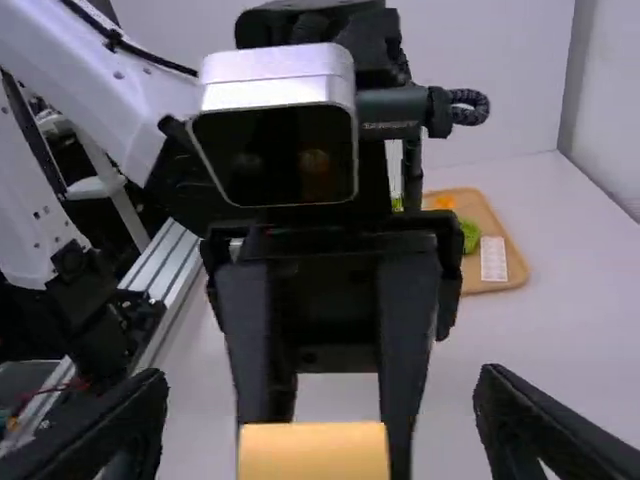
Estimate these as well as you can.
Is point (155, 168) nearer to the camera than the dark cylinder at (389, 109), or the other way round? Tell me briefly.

Pretty sure it's the dark cylinder at (389, 109).

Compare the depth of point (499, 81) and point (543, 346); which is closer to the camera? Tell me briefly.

Point (543, 346) sits closer.

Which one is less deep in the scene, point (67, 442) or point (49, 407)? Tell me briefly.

point (67, 442)

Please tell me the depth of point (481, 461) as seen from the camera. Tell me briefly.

Depth: 34.3 cm.

